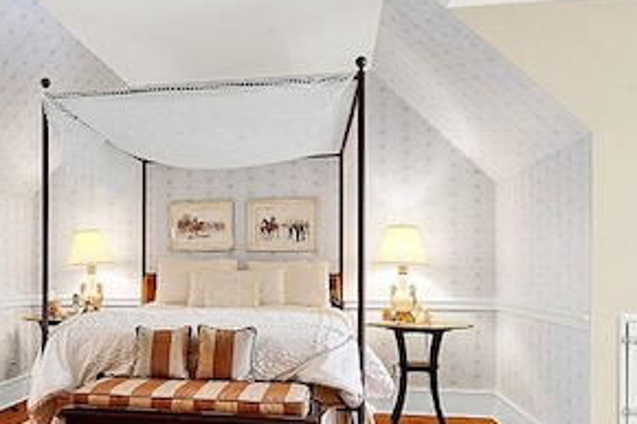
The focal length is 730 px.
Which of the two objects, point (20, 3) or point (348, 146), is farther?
point (348, 146)

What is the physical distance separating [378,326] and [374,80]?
80.7 inches

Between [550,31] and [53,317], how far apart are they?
4.11 m

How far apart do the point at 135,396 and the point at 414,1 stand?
103 inches

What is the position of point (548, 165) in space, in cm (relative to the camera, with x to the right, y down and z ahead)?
(134, -26, 486)

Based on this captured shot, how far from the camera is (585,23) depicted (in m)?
4.08

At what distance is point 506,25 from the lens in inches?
161

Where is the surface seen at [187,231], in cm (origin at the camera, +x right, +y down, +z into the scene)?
(-115, 17, 633)

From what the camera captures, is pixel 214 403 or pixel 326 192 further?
pixel 326 192

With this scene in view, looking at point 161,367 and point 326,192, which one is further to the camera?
point 326,192

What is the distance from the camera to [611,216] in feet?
13.3

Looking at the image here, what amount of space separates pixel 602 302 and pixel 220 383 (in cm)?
198

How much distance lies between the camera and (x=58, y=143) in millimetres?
3927

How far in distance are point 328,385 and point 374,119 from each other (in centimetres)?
314

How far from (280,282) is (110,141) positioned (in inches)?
79.3

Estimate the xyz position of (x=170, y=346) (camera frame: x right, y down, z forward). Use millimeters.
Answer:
(-761, 687, 3654)

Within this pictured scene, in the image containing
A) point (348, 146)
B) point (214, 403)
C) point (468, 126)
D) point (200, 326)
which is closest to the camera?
point (214, 403)

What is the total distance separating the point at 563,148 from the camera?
4.57m

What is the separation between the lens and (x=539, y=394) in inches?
195

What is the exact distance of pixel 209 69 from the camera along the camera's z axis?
16.9ft

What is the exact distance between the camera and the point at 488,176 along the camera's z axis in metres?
6.27

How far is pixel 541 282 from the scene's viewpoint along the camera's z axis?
16.3 ft

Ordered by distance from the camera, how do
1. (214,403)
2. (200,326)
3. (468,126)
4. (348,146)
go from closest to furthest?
(214,403)
(200,326)
(468,126)
(348,146)
